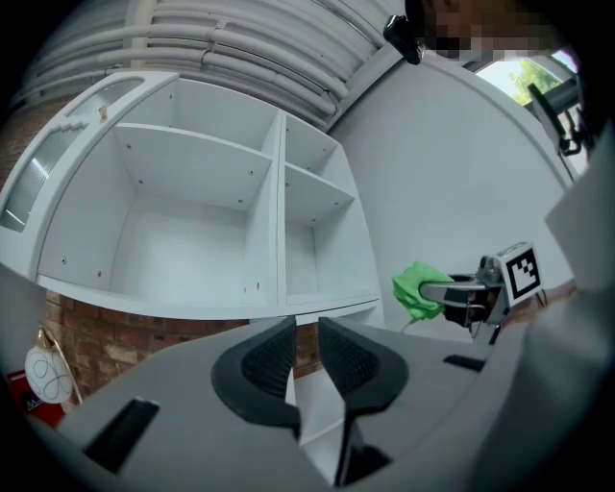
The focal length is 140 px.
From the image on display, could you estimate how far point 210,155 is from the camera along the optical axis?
0.259 meters

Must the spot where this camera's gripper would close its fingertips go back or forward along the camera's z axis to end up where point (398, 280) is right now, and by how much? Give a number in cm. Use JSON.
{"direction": "forward", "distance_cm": 11.6}

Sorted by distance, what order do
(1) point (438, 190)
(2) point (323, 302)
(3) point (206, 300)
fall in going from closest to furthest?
(2) point (323, 302)
(3) point (206, 300)
(1) point (438, 190)

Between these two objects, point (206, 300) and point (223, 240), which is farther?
point (223, 240)

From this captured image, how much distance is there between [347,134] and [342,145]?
11.8 centimetres

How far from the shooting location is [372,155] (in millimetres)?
830

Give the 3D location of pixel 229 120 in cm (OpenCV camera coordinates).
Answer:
(-29.7, -47.8, 40.9)

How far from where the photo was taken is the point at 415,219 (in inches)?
23.71

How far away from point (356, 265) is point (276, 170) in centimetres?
34.3

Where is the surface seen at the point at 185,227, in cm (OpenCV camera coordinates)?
(-36.6, -5.7, 36.1)

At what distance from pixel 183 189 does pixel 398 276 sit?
0.581 metres

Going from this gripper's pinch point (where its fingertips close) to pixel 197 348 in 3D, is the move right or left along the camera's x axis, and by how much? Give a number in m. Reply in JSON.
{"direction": "left", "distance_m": 0.063}

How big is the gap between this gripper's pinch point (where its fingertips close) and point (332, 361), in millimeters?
40

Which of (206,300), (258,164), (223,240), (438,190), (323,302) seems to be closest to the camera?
(323,302)

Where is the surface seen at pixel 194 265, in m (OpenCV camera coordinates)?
(-0.321, 0.056, 0.350)

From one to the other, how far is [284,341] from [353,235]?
41.2 centimetres

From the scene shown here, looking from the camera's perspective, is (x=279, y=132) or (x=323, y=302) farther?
(x=279, y=132)

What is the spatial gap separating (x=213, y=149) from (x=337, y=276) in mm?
501

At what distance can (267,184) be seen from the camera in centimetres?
30.2

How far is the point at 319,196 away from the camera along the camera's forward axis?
44.4cm

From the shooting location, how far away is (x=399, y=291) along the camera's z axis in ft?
0.735

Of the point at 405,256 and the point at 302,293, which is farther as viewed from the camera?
the point at 405,256

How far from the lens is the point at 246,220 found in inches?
18.22

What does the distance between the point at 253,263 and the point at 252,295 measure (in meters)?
0.070

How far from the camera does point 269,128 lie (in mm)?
469

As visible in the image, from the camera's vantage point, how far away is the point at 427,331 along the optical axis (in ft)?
1.567

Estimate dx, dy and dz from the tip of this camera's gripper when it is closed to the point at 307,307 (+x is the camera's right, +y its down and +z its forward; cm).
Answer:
(-0.7, 5.2, 12.5)
